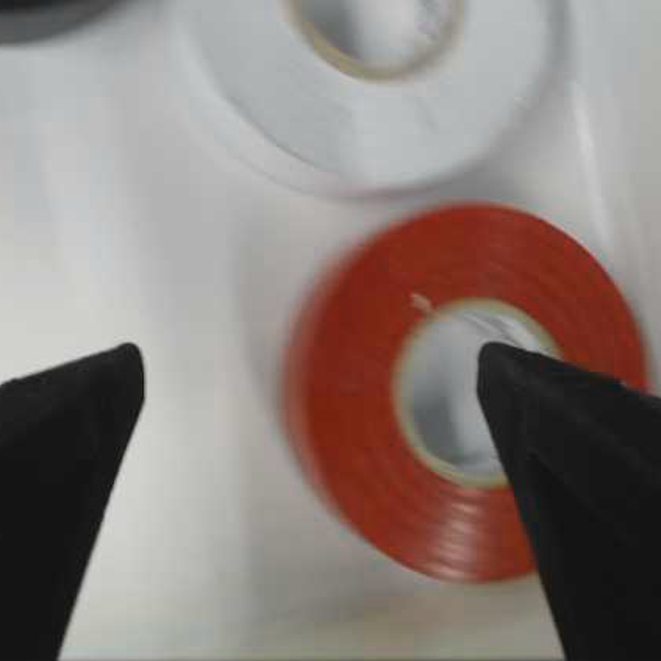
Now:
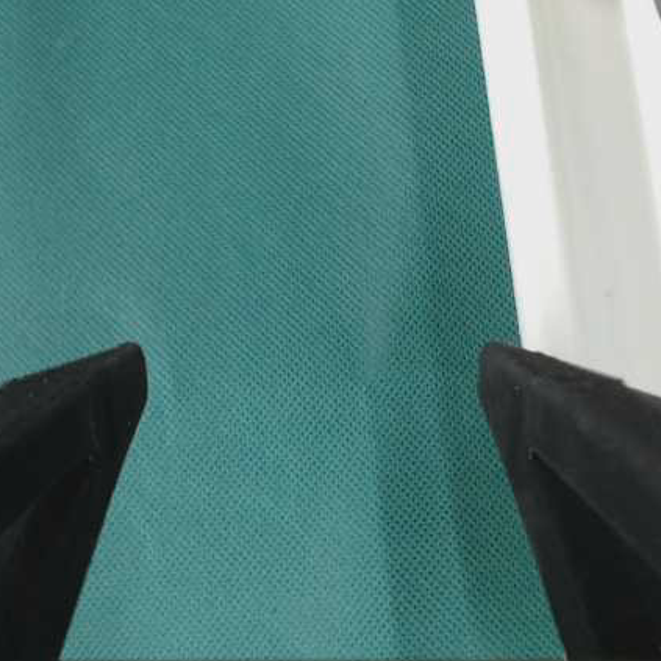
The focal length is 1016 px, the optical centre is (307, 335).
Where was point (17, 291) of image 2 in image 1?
out of view
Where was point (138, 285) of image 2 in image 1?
out of view
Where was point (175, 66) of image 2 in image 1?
out of view
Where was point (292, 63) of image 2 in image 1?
out of view
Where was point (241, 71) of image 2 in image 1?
out of view
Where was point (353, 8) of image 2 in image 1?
out of view
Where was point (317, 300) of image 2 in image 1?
out of view
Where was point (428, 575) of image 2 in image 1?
out of view
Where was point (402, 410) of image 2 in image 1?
out of view
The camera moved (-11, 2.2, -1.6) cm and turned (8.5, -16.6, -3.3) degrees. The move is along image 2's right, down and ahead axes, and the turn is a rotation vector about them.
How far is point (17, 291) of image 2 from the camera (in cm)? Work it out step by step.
Match in image 1: out of view, so can't triangulate
Estimated depth ≈ 23.2 cm
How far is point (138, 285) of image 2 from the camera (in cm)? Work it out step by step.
Match in image 1: out of view, so can't triangulate
Estimated depth ≈ 23.1 cm
